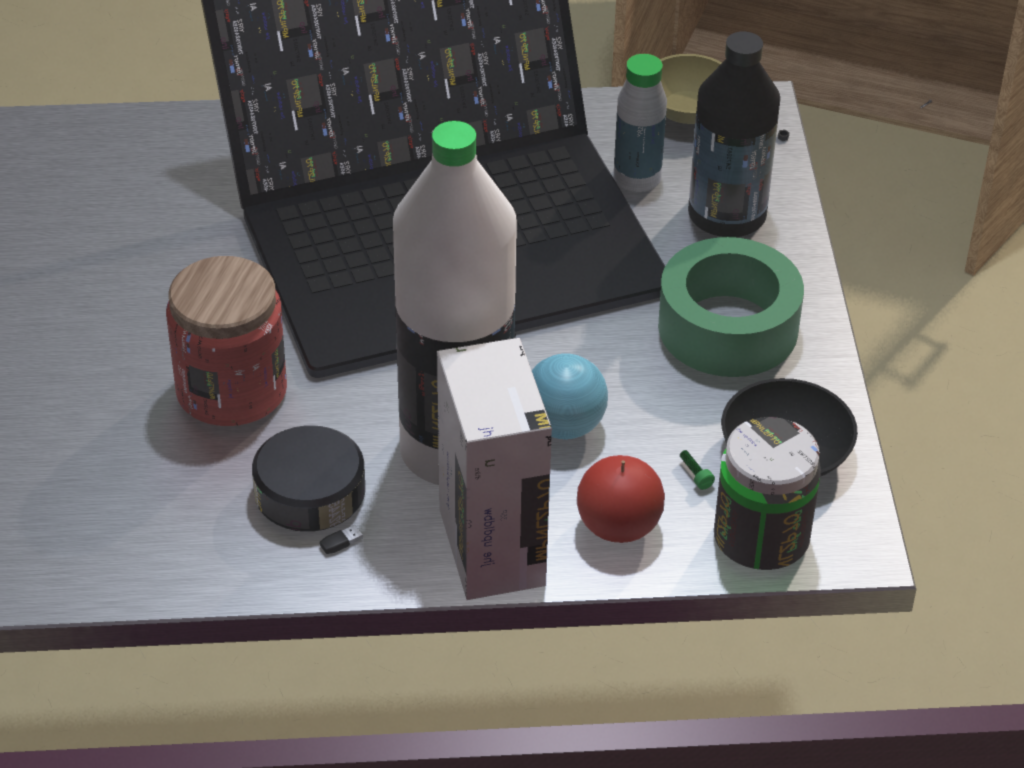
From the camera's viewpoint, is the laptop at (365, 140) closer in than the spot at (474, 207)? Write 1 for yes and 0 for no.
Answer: 0
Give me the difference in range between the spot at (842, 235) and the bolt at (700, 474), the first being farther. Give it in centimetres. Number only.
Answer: 142
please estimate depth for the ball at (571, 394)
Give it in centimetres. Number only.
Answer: 181
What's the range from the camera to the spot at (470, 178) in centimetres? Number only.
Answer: 164
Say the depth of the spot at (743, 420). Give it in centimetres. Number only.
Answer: 186
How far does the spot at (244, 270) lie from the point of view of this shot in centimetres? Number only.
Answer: 183
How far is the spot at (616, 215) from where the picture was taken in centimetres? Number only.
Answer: 203
